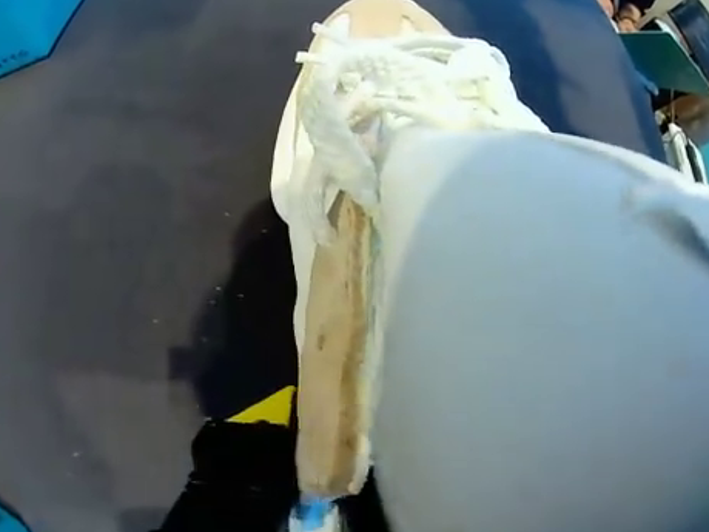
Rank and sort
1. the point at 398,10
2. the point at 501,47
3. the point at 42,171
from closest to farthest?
the point at 398,10
the point at 42,171
the point at 501,47

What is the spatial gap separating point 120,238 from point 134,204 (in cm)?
2.0

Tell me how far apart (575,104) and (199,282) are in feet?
1.016

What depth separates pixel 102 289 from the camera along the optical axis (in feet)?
0.446

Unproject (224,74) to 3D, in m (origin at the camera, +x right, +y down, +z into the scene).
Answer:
(-0.074, -0.114, 0.158)

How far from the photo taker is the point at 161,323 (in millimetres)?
141

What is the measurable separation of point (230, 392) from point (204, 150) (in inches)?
4.99

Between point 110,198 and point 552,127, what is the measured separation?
11.68 inches

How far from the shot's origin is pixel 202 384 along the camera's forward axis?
0.466 feet

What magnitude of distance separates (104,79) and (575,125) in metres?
0.352

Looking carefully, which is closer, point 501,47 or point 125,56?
point 125,56

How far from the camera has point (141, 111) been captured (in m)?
0.147

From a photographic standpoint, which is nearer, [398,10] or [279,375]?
[398,10]

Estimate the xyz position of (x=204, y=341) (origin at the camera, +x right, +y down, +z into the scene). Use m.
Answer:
(-0.073, 0.037, 0.144)

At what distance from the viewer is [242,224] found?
0.153 m

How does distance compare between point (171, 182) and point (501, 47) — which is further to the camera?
point (501, 47)

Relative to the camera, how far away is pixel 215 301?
14.7cm

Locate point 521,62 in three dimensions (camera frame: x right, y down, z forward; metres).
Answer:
(0.139, -0.159, 0.198)

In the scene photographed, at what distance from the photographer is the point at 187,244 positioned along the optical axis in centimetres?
14.7

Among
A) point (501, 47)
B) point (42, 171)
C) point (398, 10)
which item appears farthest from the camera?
point (501, 47)

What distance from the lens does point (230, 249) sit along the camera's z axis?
0.151 meters

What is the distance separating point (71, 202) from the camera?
135 mm

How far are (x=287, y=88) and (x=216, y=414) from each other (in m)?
0.181
